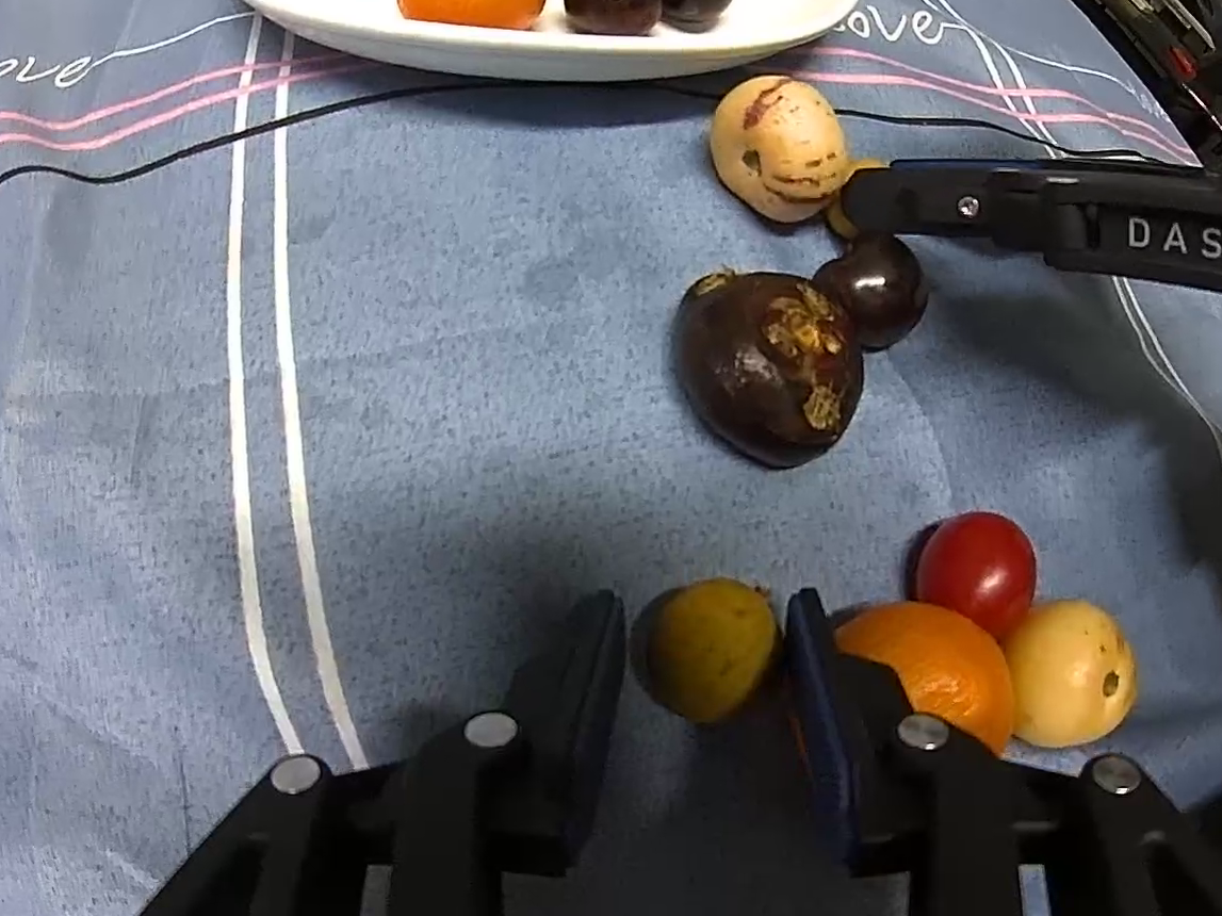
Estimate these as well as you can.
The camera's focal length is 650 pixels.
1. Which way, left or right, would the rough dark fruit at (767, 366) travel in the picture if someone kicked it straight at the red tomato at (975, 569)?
Right
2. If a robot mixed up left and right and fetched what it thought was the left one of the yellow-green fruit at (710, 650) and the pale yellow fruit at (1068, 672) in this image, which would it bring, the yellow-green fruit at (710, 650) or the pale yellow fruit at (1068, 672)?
The pale yellow fruit
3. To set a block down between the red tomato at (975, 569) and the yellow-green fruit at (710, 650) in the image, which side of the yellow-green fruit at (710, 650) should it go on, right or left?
Right
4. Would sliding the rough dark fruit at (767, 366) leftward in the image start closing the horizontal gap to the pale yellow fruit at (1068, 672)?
No
